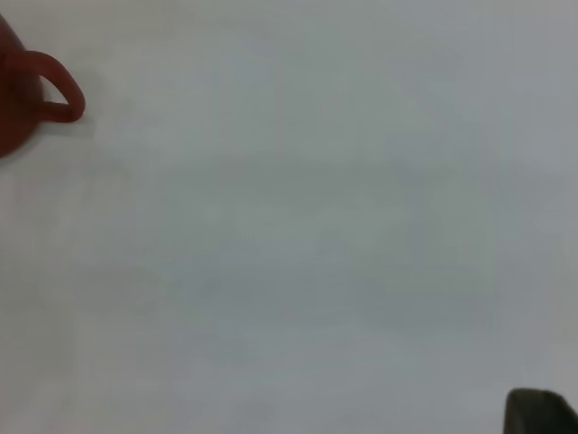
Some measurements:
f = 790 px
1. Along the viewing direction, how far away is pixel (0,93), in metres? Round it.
It's about 0.53 metres away.
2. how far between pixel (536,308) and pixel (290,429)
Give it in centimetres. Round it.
18 centimetres
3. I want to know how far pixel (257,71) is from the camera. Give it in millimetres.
About 613 millimetres from the camera.
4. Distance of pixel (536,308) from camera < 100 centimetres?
Yes
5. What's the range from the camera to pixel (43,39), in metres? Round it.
About 0.63 metres from the camera.
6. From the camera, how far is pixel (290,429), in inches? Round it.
About 19 inches.
